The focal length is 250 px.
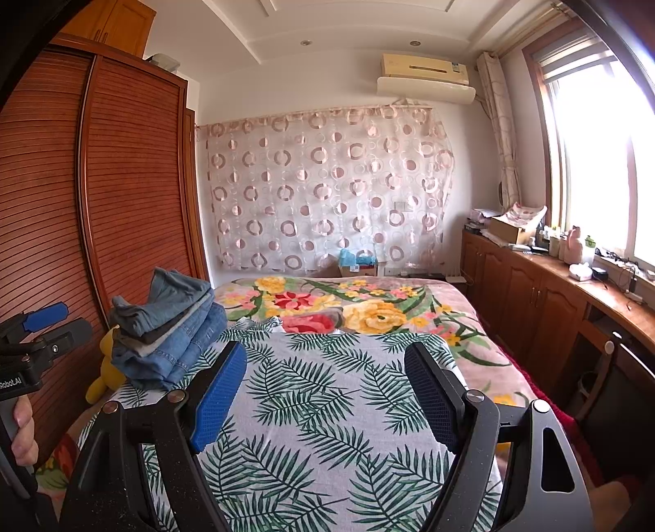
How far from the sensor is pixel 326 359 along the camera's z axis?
1.467 feet

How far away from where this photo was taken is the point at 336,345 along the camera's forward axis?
48.9cm

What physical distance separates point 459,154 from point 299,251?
4.979ft

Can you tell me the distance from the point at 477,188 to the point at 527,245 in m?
0.746

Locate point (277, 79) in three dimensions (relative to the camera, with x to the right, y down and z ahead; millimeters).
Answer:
(-395, -1759, 1698)

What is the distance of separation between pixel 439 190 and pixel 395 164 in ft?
1.294

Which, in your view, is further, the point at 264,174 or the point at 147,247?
the point at 264,174

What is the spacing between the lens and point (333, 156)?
6.045 ft

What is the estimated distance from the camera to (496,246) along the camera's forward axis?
144.1 centimetres

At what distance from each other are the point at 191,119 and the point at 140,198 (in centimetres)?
116.3

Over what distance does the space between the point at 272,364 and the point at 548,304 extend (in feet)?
4.223

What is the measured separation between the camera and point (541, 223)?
48.67 inches

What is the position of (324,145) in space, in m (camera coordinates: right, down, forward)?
(-0.002, -1.095, 1.824)

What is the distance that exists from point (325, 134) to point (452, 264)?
143.6 cm

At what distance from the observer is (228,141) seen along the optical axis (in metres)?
1.864

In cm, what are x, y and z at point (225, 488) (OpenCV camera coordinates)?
(-11.1, 22.4, 22.4)

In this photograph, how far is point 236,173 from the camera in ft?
6.369

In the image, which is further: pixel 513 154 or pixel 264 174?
pixel 264 174

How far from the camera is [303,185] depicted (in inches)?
76.27

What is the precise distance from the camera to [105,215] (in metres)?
0.866
